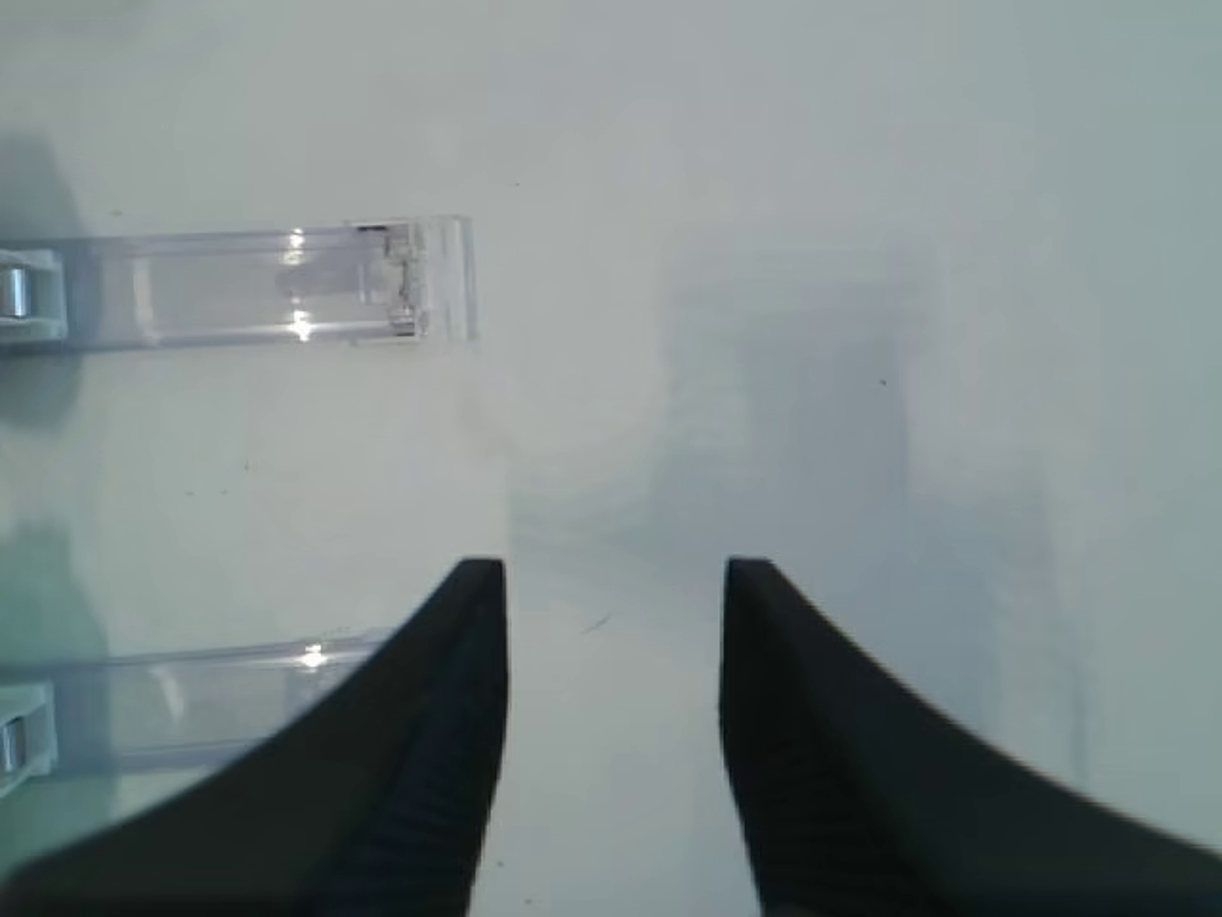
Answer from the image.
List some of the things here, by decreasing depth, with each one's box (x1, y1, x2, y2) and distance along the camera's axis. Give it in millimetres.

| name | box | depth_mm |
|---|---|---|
| clear plastic tube | [6, 216, 475, 352] | 285 |
| clear plastic tube | [0, 632, 388, 779] | 283 |

